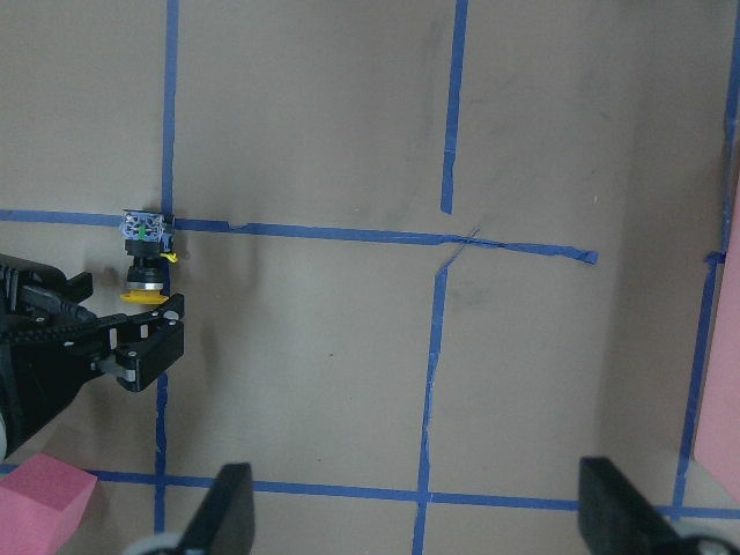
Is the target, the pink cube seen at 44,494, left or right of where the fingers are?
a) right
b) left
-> b) left
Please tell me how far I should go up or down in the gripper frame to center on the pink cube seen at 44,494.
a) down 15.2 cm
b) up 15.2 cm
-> a) down 15.2 cm
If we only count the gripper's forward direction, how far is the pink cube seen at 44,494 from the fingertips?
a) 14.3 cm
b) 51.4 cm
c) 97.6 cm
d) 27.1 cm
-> d) 27.1 cm
